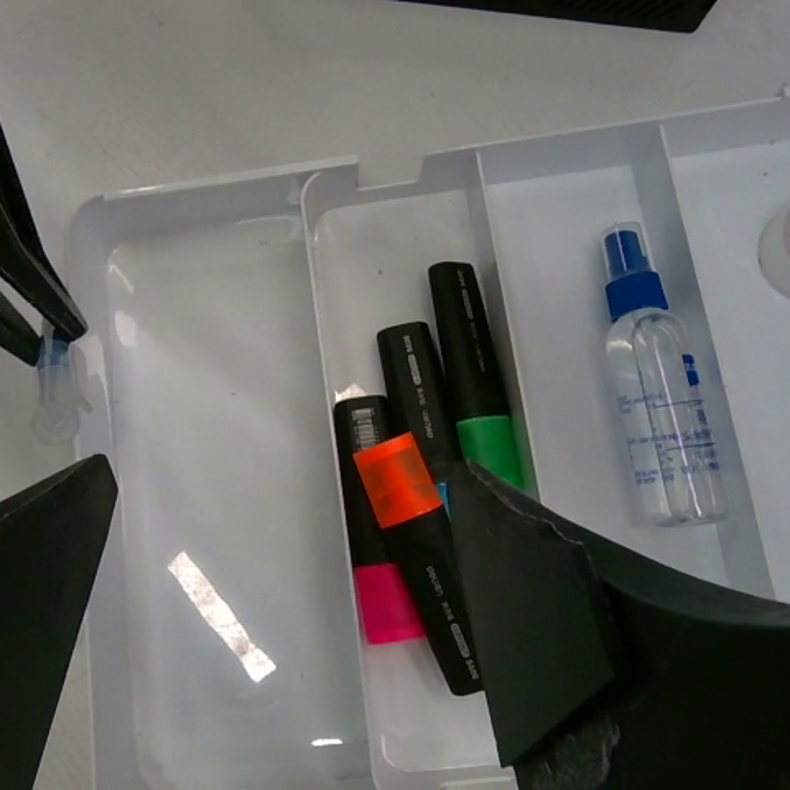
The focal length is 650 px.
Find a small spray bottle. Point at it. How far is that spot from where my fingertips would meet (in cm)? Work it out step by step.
Where the fingertips would meet: pixel (279, 476), depth ≈ 14.9 cm
Small spray bottle: pixel (660, 412), depth ≈ 26.1 cm
Forward = object depth − fingertip depth = 26.1 − 14.9 = 11.2 cm
Right of the fingertips ≈ 15.1 cm
Down from the fingertips ≈ -1.3 cm
Straight-line distance = √(forward² + right² + down²) = √(11.2² + 15.1² + (-1.3)²) = 18.8 cm
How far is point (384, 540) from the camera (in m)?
0.268
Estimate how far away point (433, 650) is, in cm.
25.9
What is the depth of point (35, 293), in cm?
18.7
